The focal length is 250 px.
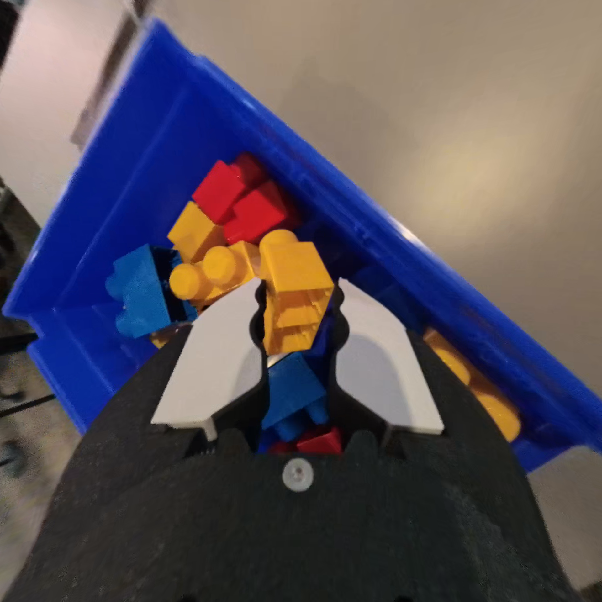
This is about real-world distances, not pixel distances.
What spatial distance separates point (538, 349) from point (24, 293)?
0.949 ft

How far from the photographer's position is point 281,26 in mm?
207

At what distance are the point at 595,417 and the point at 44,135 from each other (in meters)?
0.524

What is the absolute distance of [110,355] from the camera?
0.203 metres

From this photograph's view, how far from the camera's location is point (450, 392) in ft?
0.234

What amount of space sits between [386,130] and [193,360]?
207mm

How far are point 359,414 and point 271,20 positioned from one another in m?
0.302

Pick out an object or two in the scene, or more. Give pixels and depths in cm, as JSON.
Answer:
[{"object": "blue plastic bin", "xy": [136, 182], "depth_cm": 17.3}, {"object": "yellow block", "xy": [298, 293], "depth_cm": 14.0}, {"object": "blue block", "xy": [140, 293], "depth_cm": 18.8}, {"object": "pale grey tabletop", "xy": [456, 130], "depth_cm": 17.6}]

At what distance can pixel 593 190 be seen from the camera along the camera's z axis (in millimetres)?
156

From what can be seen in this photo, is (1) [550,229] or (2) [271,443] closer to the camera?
(1) [550,229]

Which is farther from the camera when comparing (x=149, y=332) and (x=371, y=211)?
(x=149, y=332)

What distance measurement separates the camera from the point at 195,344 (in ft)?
0.276

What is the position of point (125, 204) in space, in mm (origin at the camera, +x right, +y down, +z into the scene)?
(-125, -68, 179)

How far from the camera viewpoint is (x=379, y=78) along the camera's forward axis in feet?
0.617

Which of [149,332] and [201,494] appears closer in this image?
[201,494]

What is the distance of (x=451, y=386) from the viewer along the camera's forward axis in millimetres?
73

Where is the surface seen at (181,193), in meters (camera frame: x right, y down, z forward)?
(-0.095, -0.085, 0.200)

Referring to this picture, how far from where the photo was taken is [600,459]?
0.163 m
